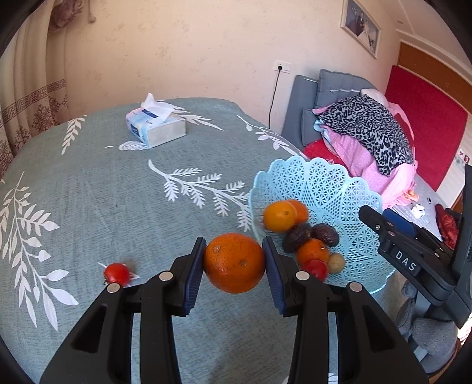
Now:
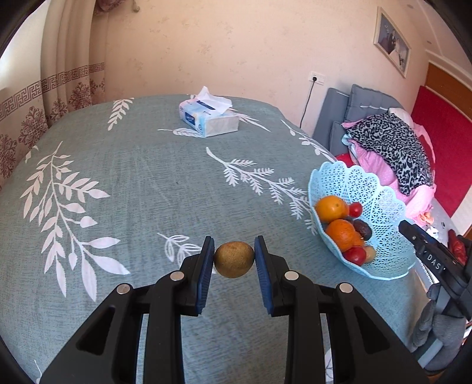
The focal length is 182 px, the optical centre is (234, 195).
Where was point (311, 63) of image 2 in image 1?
[275, 52]
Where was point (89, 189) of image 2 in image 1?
[44, 221]
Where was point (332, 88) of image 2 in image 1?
[300, 75]
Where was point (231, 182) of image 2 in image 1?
[171, 197]
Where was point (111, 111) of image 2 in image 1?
[65, 133]
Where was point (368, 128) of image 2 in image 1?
[340, 111]
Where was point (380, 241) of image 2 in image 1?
[353, 242]
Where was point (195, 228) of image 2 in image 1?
[131, 254]
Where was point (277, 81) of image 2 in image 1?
[240, 74]
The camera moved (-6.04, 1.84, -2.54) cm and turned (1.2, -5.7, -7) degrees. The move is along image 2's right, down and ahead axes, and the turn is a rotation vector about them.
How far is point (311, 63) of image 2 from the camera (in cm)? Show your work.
Match in image 1: (275, 52)
Lens distortion: too large to triangulate
Estimated depth ≈ 105.4 cm
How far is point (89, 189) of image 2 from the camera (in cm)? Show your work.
Match in image 1: (44, 221)
Lens distortion: too large to triangulate
Estimated depth ≈ 21.3 cm
